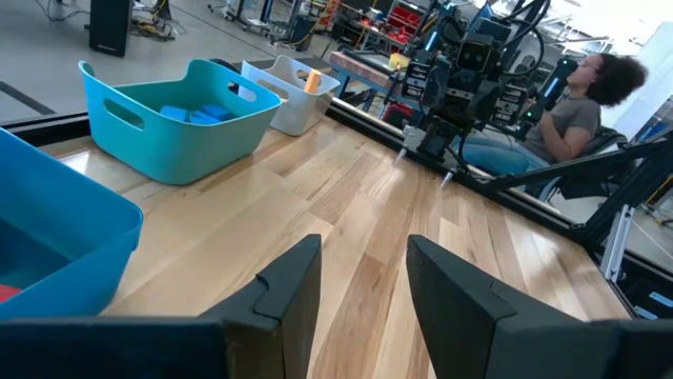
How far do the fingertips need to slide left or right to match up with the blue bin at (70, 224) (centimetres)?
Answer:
Maybe 19.2 centimetres to the left.
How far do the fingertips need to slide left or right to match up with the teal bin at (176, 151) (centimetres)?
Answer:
Maybe 16.0 centimetres to the left.
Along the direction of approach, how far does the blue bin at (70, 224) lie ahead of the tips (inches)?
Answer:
Something like 4.3 inches.
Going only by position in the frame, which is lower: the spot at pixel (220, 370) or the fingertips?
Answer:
In the frame, the spot at pixel (220, 370) appears lower than the fingertips.
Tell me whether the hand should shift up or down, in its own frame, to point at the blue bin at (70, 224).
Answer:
It's down in the gripper's frame.
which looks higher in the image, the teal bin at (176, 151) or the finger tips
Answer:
The teal bin at (176, 151) is higher in the image.
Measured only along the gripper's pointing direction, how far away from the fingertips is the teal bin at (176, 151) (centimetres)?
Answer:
Around 20.8 centimetres to go.
